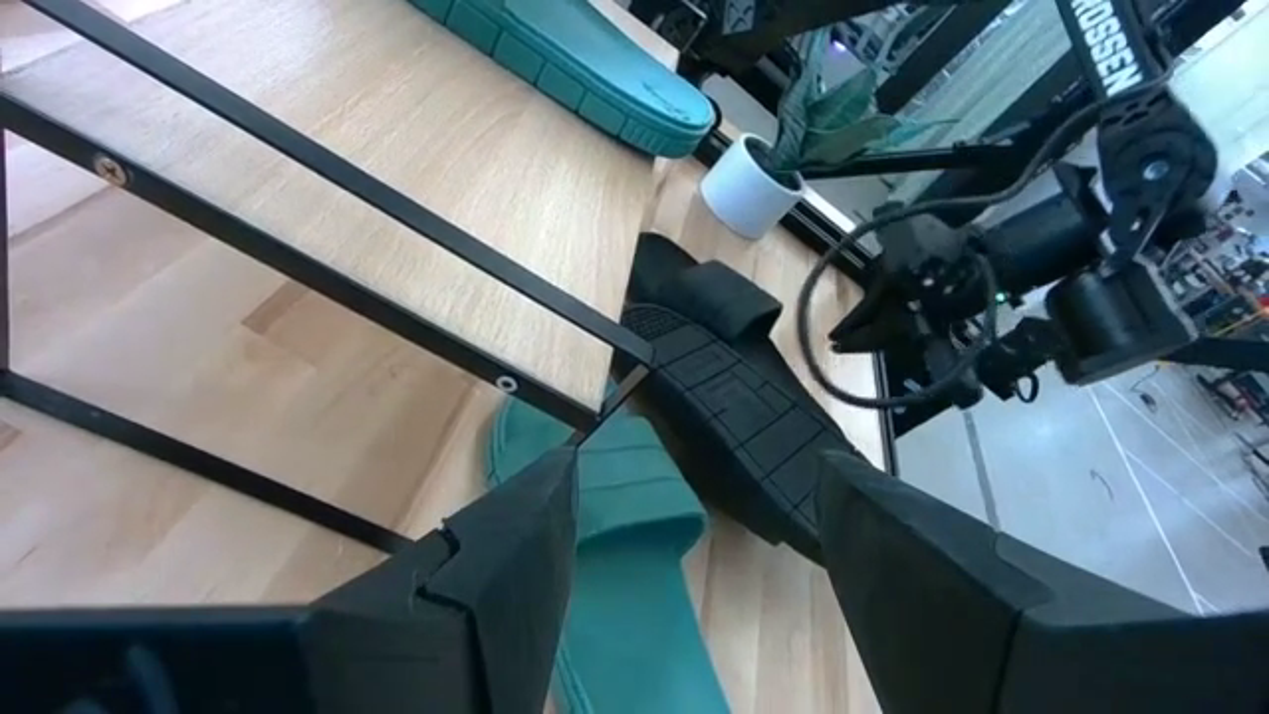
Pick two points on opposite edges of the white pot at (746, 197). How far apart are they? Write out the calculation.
Physical size ~ 9.4 cm
Edges: (720, 161), (781, 219)
Size in pixels = sqrt((781 - 720)**2 + (219 - 161)**2) = 84 px
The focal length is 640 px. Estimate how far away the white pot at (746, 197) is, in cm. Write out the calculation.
Distance from the camera = focal length * physical size / size in pixels = 640 * 9.4 / 84 = 71.6 cm
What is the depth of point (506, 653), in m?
0.066
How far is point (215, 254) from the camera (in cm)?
34.8
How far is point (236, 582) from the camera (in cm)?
26.9
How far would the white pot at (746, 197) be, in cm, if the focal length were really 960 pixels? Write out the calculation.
Distance from the camera = focal length * physical size / size in pixels = 960 * 9.4 / 84 = 107.4 cm
